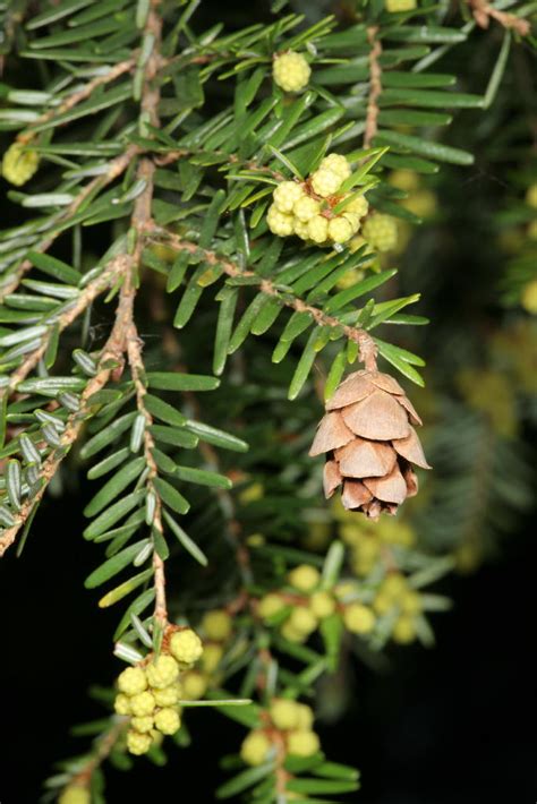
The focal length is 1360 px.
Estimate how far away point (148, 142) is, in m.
0.188
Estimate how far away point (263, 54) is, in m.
0.191
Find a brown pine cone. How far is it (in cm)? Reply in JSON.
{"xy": [369, 444], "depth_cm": 16.8}
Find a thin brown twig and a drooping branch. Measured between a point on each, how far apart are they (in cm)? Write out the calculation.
Thin brown twig: at (150, 462), depth ~ 18.1 cm
Drooping branch: at (273, 292), depth ~ 18.2 cm
Difference across the image ~ 2.8 cm
Depth difference = 18.2 - 18.1 = 0.1 cm
Straight-line distance = sqrt(difference across the image**2 + depth difference**2) = sqrt(2.8**2 + 0.1**2) = 2.8 cm
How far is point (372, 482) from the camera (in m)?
0.170
